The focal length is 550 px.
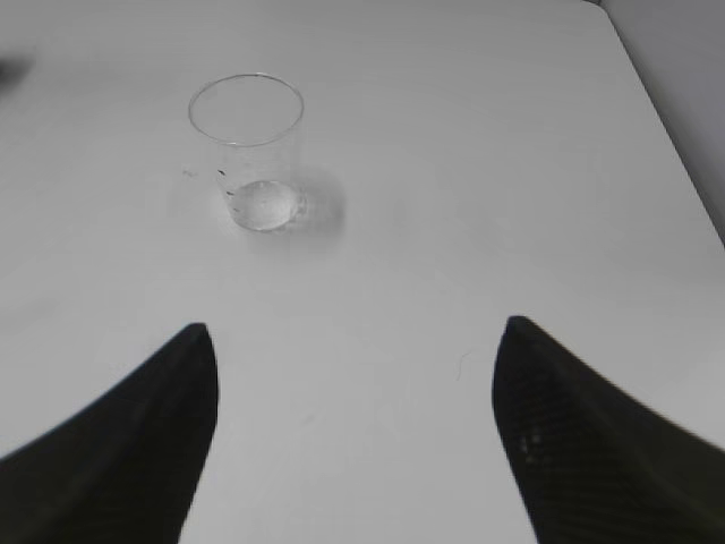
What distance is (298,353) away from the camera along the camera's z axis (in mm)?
344

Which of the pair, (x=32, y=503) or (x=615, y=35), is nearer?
(x=32, y=503)

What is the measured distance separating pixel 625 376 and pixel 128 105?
44.0cm

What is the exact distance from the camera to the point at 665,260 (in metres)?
0.398

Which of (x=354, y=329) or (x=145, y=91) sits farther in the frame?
(x=145, y=91)

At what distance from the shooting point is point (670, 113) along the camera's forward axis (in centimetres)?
51.5

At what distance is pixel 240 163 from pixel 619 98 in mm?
363

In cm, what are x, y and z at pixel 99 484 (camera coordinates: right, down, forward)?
(-3.2, 2.8, 6.7)

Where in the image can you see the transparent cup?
(255, 153)

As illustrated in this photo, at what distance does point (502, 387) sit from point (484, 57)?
0.491m

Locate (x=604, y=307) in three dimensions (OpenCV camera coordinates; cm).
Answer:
(15.9, 3.7, 37.1)

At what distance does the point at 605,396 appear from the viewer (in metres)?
0.088

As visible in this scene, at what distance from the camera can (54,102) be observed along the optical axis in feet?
1.589

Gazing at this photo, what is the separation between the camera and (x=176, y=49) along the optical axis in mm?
540

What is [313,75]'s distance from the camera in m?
0.522

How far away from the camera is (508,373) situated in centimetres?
11.4

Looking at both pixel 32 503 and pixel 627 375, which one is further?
pixel 627 375

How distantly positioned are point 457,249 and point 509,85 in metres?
0.207
